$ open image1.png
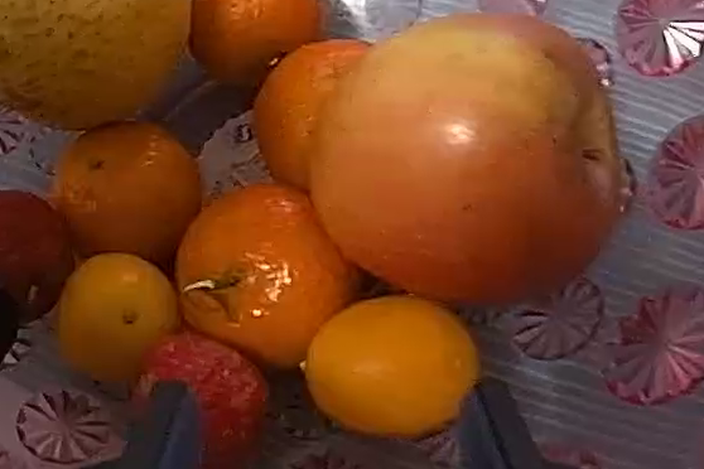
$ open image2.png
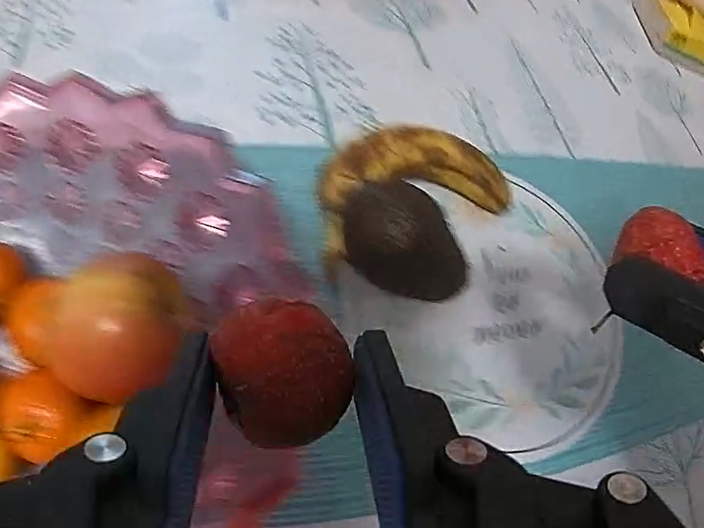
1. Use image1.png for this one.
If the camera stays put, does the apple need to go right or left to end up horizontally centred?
left
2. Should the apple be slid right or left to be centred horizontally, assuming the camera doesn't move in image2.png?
right
